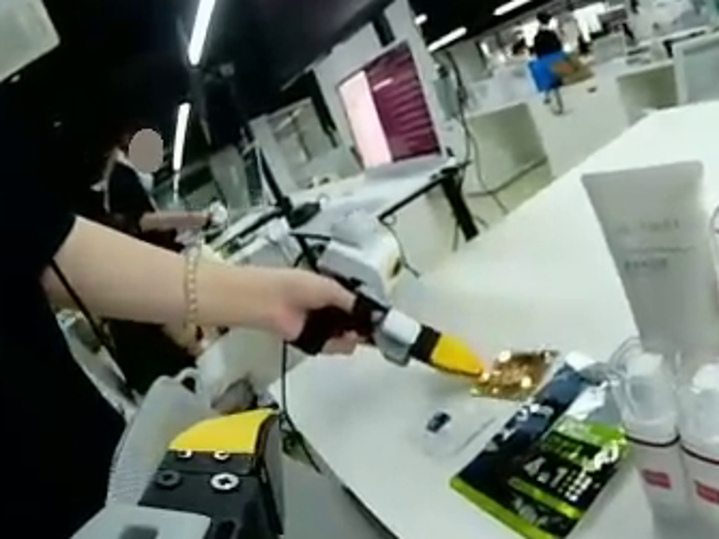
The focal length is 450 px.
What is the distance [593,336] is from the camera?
37.1 cm

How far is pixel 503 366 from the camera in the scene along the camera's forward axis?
404 mm

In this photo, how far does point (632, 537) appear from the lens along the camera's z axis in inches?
7.46

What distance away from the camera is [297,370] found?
651 millimetres

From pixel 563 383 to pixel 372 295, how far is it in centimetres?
18.6

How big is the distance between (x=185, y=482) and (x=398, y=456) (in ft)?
1.041

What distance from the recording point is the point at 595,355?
347 mm

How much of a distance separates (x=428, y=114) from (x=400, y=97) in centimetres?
8.7

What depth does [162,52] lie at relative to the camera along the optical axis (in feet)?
12.035

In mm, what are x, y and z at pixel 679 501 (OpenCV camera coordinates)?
(141, 122, 160)

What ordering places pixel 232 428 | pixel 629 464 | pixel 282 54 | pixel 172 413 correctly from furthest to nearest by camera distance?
pixel 282 54 > pixel 172 413 > pixel 629 464 > pixel 232 428

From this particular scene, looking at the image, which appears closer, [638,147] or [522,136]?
[638,147]

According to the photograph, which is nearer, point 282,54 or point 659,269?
point 659,269

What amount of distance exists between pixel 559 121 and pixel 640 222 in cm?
291.0

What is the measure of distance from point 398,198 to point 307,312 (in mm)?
396

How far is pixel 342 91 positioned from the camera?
3.336 feet

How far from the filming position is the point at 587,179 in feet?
0.606

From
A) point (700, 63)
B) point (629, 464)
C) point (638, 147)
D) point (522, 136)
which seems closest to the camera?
point (629, 464)

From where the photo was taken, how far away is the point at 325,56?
879 millimetres

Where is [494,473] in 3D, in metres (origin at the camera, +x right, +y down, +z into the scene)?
(0.086, 0.150, 0.294)

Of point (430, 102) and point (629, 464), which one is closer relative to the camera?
point (629, 464)

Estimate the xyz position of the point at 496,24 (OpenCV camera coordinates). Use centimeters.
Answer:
(147.6, -288.9, 460.6)

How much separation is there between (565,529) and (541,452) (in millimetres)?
72
